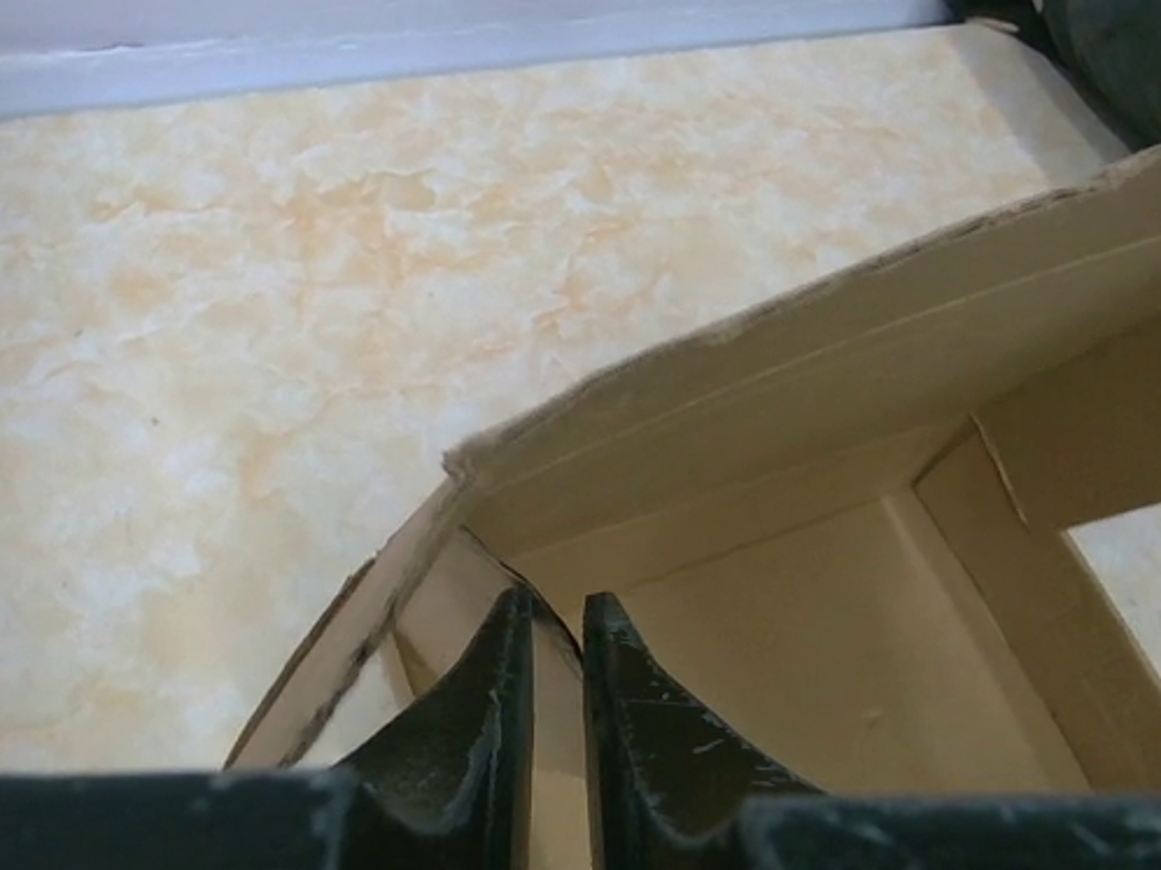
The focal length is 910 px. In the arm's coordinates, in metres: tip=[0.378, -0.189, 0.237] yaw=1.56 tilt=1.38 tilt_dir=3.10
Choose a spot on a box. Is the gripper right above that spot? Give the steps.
Box: at (826, 493)
Going straight down, the gripper lands at: (504, 831)
Error right in the image ≈ 0.126 m
Error up in the image ≈ 0.129 m
Image right, in the arm's axes = (cos(yaw), sin(yaw)) = (cos(1.56), sin(1.56)) = (0.011, 1.000)
Image up, in the arm's axes = (-sin(yaw), cos(yaw)) = (-1.000, 0.011)
Move = error right × image right + error up × image up = 0.126 × (0.011, 1.000) + 0.129 × (-1.000, 0.011) = (-0.128, 0.127) m
Goal = tip + move = (0.378, -0.189) + (-0.128, 0.127) = (0.250, -0.062) m
Distance to move = √((-0.128)² + 0.127²) = 0.180 m
Lined up (within 0.02 m)? 0.180 ≥ 0.02, so no
